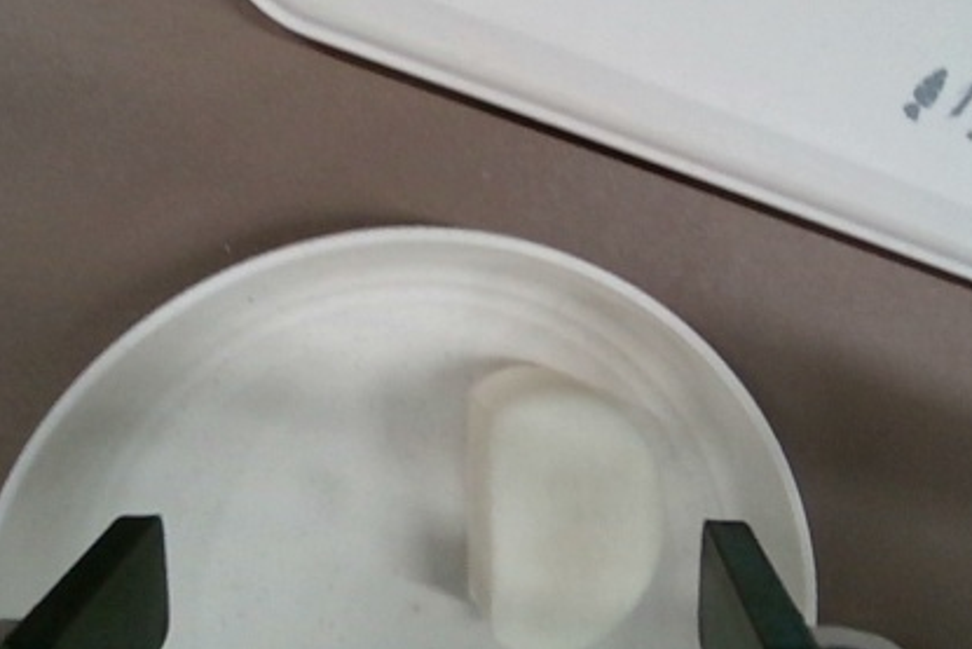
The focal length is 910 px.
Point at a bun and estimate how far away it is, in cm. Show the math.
Location: (551, 514)
Edges: (467, 514), (664, 514)
Size in the image = 664 - 467 = 197 px
Actual size ≈ 4.8 cm
Distance = focal length × actual size / size in the image = 910 × 4.8 / 197 = 22.2 cm
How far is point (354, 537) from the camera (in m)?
0.230
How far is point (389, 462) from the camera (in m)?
0.230
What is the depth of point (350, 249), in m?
0.204
